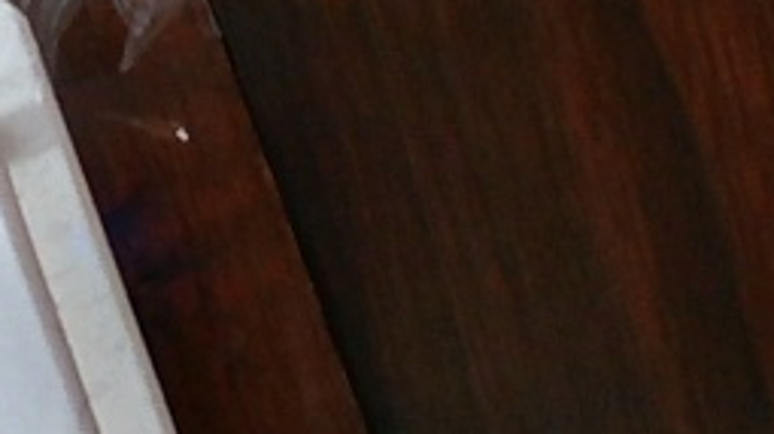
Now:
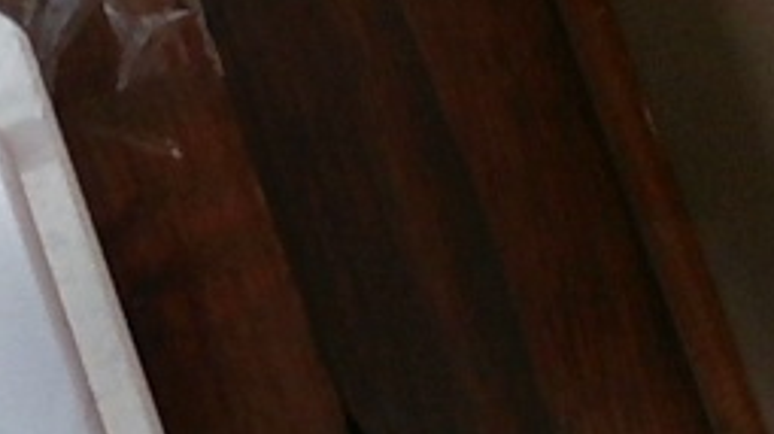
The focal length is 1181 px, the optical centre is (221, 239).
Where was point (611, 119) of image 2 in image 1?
out of view
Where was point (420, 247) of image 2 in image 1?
[608, 232]
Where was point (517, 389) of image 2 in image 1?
out of view
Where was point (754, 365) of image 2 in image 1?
out of view
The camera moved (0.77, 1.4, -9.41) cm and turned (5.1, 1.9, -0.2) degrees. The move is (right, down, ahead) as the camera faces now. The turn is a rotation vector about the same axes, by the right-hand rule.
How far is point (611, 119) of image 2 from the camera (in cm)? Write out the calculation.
Match in image 1: out of view, so can't triangulate
Depth ≈ 28.7 cm
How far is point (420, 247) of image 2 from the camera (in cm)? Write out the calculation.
Match in image 1: (608, 232)
Lens distortion: small
Corrected for the turn = (608, 232) rotated by (-5.1, -1.9, 0.2) degrees = (566, 338)
Disparity in x = 566 - 420 = 146 px
Pixels from centre = 566 - 221 = 345 px
Depth = (focal length * move right - pixels from centre * move ahead) / disparity = (1181 * 0.77 - 345 * (-9.41)) / 146 = (909.37 - (-3246.45)) / 146 = 4155.82 / 146 = 28.5 cm
